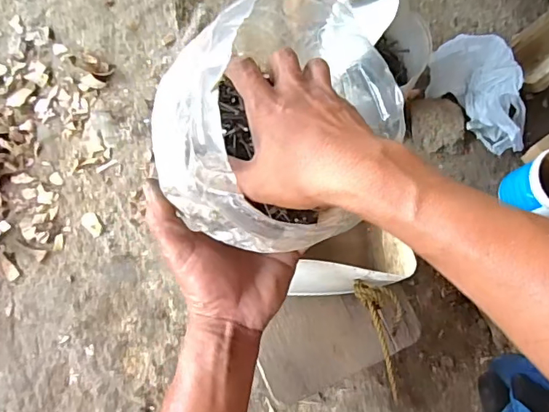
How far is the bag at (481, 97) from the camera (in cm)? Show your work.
Opposite edges: (493, 33), (493, 154)
Real size ≈ 18.8 cm
Apparent size = 154 − 33 = 121 px
Focal length ≈ 490 px
Depth = focal length × real size ÷ apparent size = 490 × 18.8 ÷ 121 = 76.1 cm
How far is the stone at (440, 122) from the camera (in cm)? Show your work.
Opposite edges: (410, 125), (465, 125)
Real size ≈ 8.7 cm
Apparent size = 465 − 410 = 55 px
Depth = focal length × real size ÷ apparent size = 490 × 8.7 ÷ 55 = 77.5 cm
